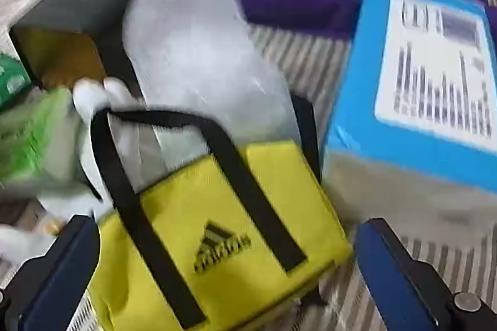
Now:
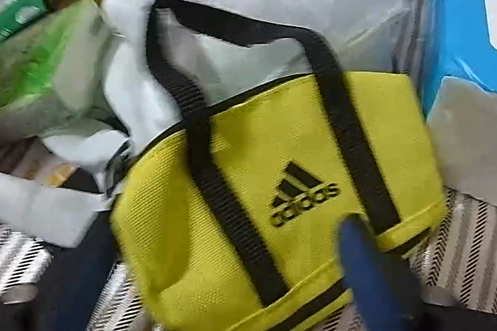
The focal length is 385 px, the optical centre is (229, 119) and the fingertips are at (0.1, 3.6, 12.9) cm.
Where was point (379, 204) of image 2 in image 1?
[285, 248]
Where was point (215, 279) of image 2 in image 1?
[148, 310]
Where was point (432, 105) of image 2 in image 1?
[324, 165]
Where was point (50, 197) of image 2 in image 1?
[48, 245]
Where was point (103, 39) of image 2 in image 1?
[76, 123]
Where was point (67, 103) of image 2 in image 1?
[53, 173]
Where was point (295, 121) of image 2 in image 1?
[208, 191]
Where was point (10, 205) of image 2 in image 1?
[18, 251]
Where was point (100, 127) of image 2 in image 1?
[81, 190]
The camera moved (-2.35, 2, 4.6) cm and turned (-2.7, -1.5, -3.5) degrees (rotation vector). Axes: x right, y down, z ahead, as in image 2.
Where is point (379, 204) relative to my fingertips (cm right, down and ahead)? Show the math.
Same point in image 1: (285, 248)
Lens distortion: too large to triangulate
Estimated depth ≈ 11.2 cm
Right of the camera ≈ 4.7 cm
Down from the camera ≈ 2.6 cm
From the fingertips = (right, down, depth) - fingertips = (4.7, 2.6, 11.2) - (0.1, 3.6, 12.9) = (4.6, -1.0, -1.7) cm
Would closing now pinch that exact spot? maybe
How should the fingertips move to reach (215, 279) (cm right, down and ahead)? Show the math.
Same point in image 1: (148, 310)
Lens distortion: too large to triangulate
Estimated depth ≈ 9.8 cm
Right of the camera ≈ -0.4 cm
Down from the camera ≈ 4.4 cm
From the fingertips = (right, down, depth) - fingertips = (-0.4, 4.4, 9.8) - (0.1, 3.6, 12.9) = (-0.5, 0.8, -3.1) cm
Would closing now pinch that exact spot? maybe
